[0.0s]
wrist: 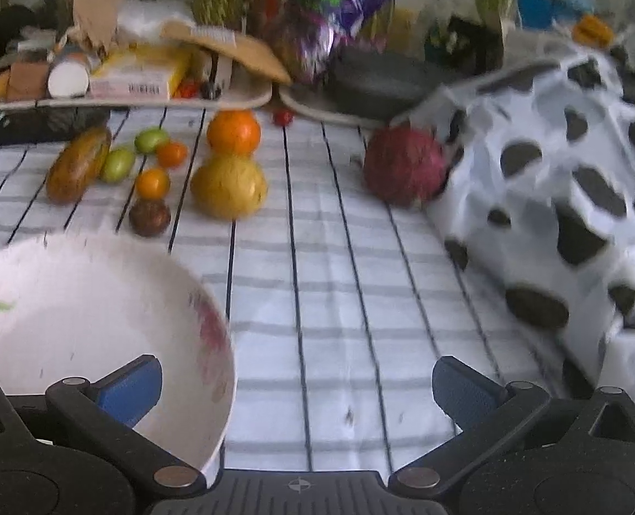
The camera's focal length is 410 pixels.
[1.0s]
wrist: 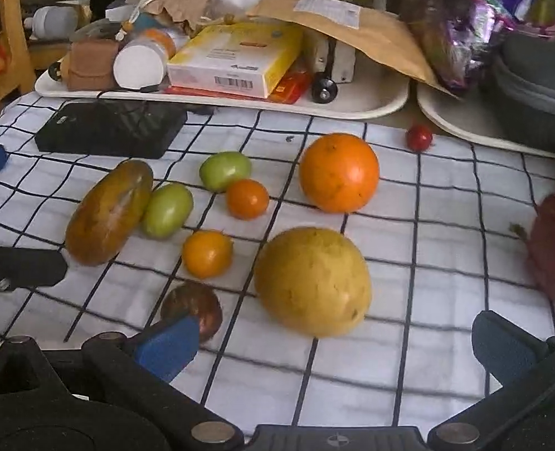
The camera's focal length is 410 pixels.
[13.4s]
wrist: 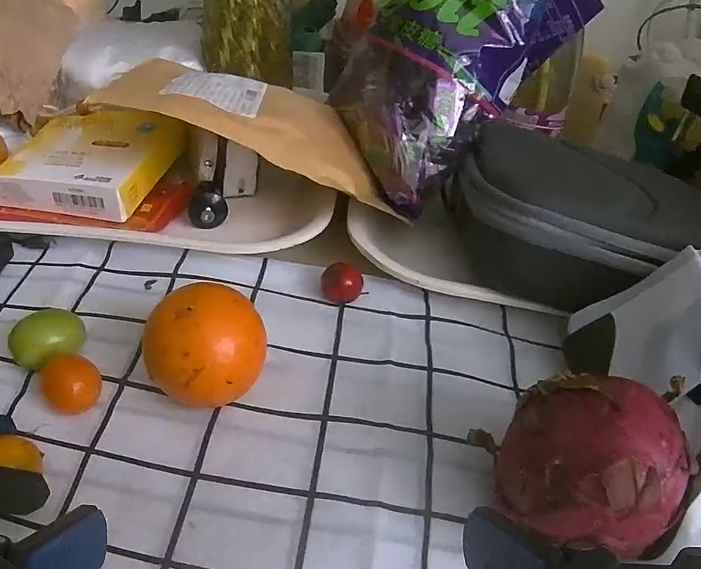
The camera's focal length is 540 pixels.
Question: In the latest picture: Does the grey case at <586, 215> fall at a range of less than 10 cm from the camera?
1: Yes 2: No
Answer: 2

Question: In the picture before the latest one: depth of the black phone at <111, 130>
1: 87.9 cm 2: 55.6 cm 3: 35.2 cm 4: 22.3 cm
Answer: 3

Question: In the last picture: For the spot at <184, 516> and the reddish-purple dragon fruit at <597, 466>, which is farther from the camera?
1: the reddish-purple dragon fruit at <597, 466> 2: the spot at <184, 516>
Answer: 2

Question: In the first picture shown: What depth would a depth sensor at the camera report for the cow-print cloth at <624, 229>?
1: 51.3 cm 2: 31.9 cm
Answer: 2

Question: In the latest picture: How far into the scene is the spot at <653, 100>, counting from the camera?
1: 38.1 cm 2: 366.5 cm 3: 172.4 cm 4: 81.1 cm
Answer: 1

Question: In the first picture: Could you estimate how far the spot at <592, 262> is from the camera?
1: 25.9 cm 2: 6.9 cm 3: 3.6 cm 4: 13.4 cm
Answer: 1

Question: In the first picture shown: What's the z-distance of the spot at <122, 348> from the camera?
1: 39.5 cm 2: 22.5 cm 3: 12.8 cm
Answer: 2

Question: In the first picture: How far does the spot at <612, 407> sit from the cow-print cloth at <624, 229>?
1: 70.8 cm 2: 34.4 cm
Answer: 2

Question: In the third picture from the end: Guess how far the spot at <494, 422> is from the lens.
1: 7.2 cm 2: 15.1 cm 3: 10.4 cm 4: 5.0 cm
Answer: 1

